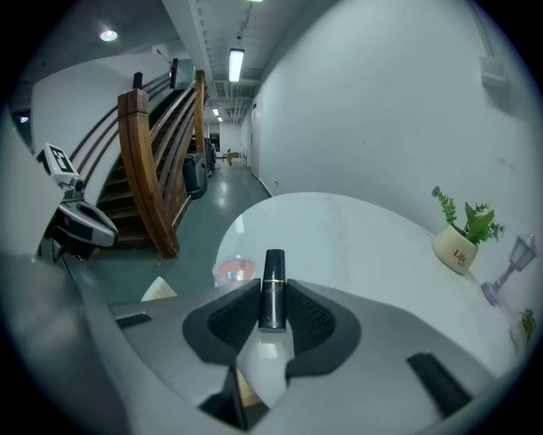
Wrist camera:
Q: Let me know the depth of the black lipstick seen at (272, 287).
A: approximately 4.3 inches
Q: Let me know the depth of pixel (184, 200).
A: approximately 64.4 inches
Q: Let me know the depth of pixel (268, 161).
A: approximately 81.8 inches
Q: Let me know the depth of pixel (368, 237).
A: approximately 9.5 inches
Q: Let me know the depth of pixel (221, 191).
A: approximately 92.8 inches
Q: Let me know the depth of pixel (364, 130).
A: approximately 19.1 inches
